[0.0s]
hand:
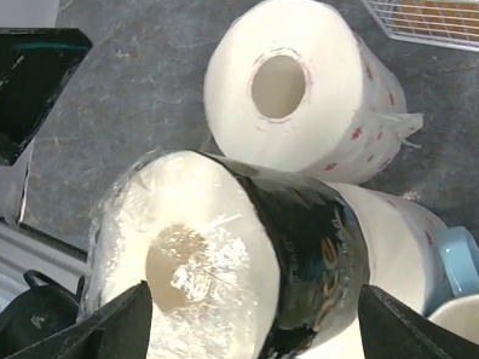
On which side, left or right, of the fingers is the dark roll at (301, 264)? right
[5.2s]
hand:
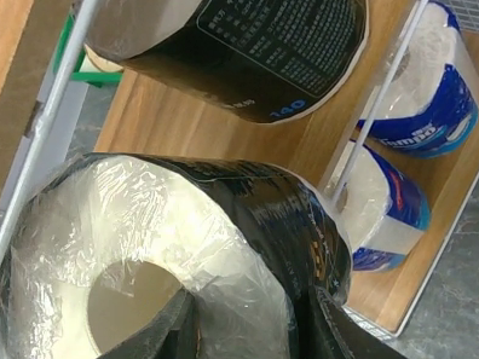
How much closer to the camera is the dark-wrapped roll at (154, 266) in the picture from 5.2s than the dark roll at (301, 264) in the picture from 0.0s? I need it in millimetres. 52 millimetres
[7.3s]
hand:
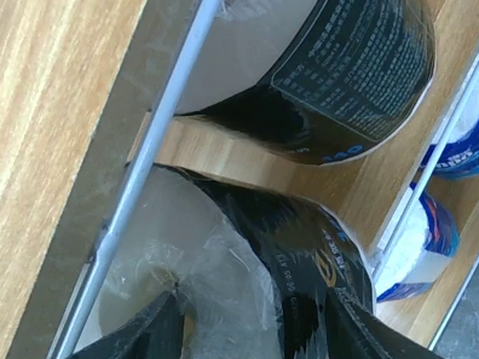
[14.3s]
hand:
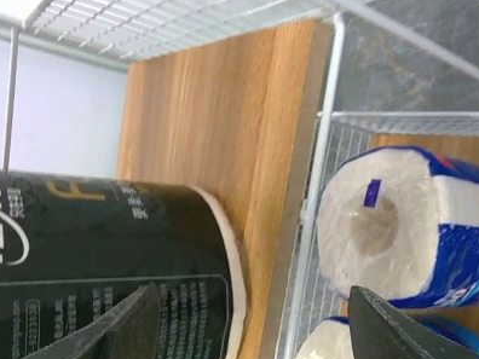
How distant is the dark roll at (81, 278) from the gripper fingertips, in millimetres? around 55 millimetres
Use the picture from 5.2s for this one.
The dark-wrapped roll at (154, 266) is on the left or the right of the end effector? left
